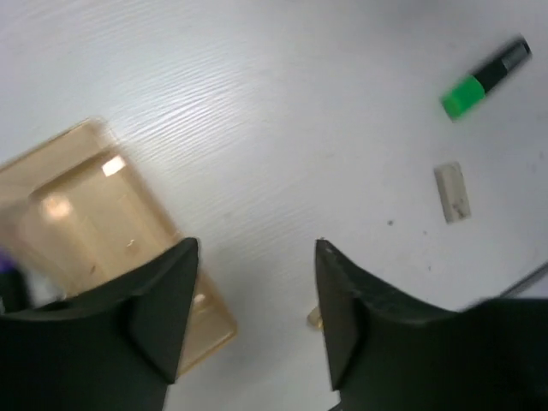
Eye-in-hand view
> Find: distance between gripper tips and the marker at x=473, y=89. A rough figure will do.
28 centimetres
